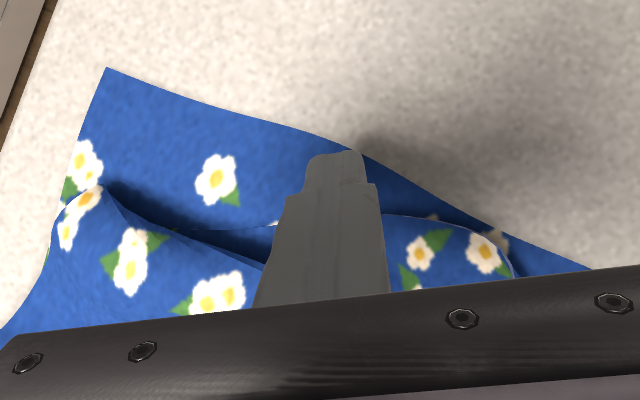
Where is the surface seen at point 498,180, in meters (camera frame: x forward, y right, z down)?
(0.217, 0.085, -0.009)

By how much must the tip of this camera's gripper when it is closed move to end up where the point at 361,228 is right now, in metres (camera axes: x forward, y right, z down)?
(-0.067, 0.003, 0.016)

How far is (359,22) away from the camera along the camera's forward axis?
22.5 cm

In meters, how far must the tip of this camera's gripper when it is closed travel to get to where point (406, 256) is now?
0.06

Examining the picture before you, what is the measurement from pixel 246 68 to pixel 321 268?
0.16 m

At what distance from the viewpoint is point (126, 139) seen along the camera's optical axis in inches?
9.49

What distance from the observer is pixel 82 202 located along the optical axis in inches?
8.67

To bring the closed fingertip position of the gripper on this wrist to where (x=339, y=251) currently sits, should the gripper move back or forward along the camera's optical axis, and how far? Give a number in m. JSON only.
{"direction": "back", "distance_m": 0.076}

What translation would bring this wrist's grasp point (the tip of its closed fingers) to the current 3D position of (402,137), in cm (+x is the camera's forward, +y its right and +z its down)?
(3.8, 3.3, -2.2)

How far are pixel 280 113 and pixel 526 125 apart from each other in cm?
11.9

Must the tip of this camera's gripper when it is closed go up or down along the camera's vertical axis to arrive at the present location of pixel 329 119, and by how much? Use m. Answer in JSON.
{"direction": "up", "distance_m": 0.032}

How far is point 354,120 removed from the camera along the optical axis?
0.23 metres

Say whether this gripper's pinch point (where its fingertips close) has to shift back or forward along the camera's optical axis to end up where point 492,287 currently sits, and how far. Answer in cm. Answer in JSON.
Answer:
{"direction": "back", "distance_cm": 11.4}

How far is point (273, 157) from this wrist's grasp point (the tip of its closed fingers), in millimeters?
56

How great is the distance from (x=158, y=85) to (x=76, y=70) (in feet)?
0.16

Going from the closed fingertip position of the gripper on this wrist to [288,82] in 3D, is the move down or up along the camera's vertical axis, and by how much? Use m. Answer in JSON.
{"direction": "up", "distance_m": 0.051}

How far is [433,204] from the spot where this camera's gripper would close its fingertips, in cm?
5.9

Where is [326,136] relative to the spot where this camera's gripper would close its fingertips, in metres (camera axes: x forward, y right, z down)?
(0.043, -0.005, -0.024)

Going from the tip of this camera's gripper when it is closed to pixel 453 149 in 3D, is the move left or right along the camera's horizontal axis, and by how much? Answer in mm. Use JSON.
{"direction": "right", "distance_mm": 57}

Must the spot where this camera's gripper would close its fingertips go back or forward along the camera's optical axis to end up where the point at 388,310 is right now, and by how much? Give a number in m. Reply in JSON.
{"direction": "back", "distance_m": 0.114}
